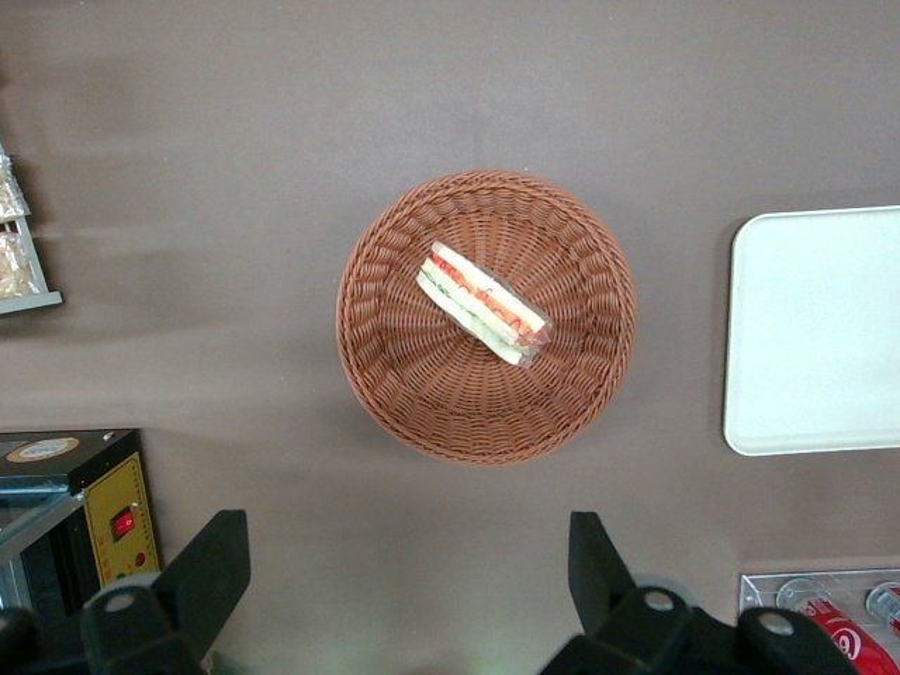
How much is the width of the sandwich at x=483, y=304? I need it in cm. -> Approximately 5.1cm.
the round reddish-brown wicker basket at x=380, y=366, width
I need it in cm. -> I'd say 29.2cm.
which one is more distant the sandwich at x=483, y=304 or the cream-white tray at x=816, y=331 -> I'd go with the cream-white tray.
